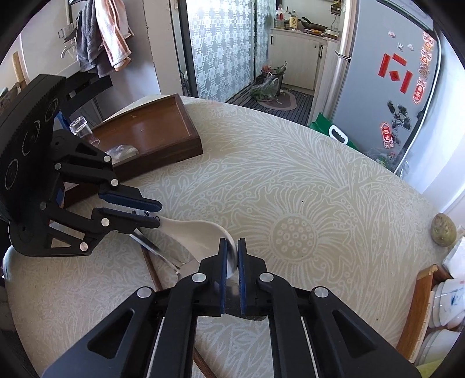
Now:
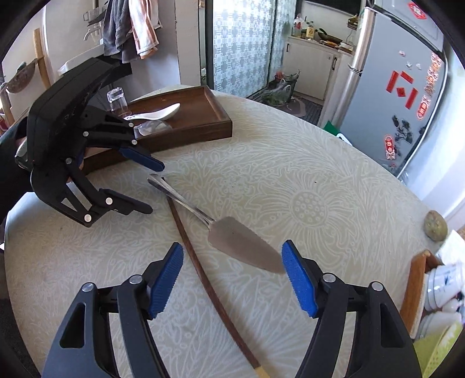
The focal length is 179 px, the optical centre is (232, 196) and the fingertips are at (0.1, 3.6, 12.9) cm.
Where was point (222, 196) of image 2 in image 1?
[190, 233]
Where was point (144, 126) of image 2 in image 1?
[114, 151]
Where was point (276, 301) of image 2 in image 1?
[254, 348]
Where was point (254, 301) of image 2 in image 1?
[228, 349]
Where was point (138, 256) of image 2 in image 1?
[113, 302]
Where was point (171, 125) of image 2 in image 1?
[138, 148]
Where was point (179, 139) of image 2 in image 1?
[144, 165]
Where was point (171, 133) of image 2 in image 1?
[135, 160]
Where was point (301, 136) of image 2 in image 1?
[286, 141]
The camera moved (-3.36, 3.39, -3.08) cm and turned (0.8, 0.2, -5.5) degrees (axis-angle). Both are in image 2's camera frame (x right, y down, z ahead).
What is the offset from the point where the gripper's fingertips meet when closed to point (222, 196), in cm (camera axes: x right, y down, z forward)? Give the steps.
Match in image 1: (190, 233)
Lens distortion: small
Without the rotation = (190, 233) rotated by (-0.8, -0.2, 5.5) degrees = (186, 231)
Disparity in x = 186 − 222 = -36 px
Pixels from centre = 186 − 232 = -46 px
Depth = (focal length × move right − pixels from centre × move ahead) / disparity = (179 × (-3.36) − (-46) × (-3.08)) / (-36) = (-601.44 − 141.68) / (-36) = -743.12 / (-36) = 20.6 cm
Right of the camera = (x − centre x) × depth / focal length = (222 − 232) × 20.6 / 179 = -1.2 cm
Down from the camera = (y − centre y) × depth / focal length = (196 − 196) × 20.6 / 179 = 0.0 cm
Offset = (right, down, depth) − fingertips = (-1.2, 0.0, 20.6) − (0.1, 3.6, 12.9) = (-1.3, -3.6, 7.7) cm
Between the fingers? no
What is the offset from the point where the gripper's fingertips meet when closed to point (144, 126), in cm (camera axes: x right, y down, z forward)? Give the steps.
Match in image 1: (114, 151)
Lens distortion: too large to triangulate
Estimated depth ≈ 23.4 cm
Right of the camera ≈ -13.3 cm
Down from the camera ≈ -10.7 cm
Offset = (right, down, depth) − fingertips = (-13.3, -10.7, 23.4) − (0.1, 3.6, 12.9) = (-13.4, -14.3, 10.5) cm
Between the fingers? no
